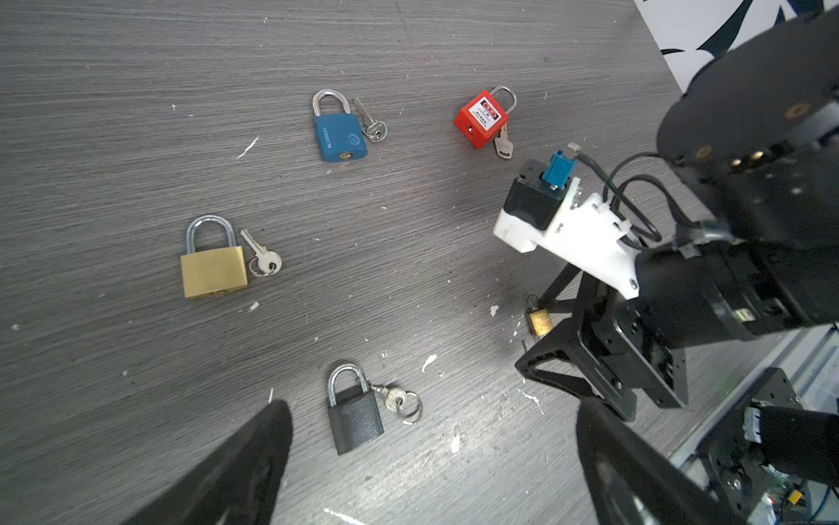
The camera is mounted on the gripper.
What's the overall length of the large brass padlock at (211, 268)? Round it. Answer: Approximately 5 cm.
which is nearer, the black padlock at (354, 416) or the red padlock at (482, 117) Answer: The closer one is the black padlock.
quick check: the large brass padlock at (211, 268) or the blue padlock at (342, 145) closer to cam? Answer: The large brass padlock is closest.
